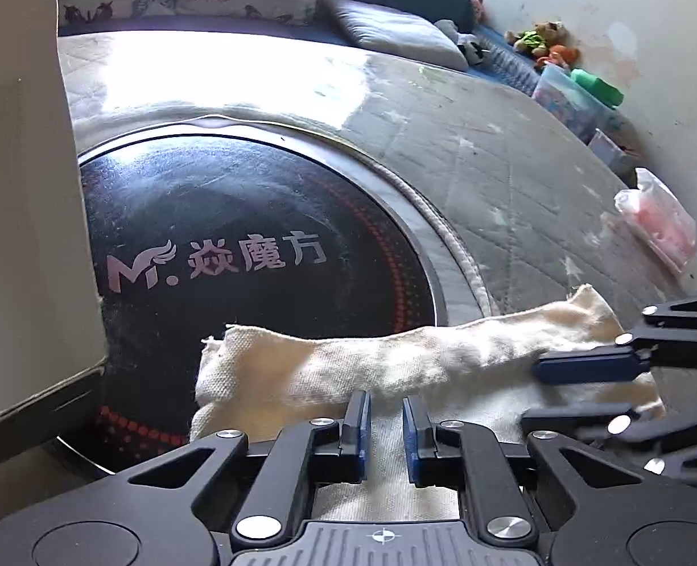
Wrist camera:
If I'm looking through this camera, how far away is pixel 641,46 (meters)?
Approx. 1.372 m.
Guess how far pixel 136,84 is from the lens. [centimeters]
Approx. 28.2 cm.
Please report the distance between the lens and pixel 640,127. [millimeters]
Approx. 1490 mm.
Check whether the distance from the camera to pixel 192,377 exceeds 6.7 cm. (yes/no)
Yes.
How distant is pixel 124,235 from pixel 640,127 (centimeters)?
Approx. 201.9 cm.
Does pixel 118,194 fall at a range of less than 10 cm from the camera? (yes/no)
No.
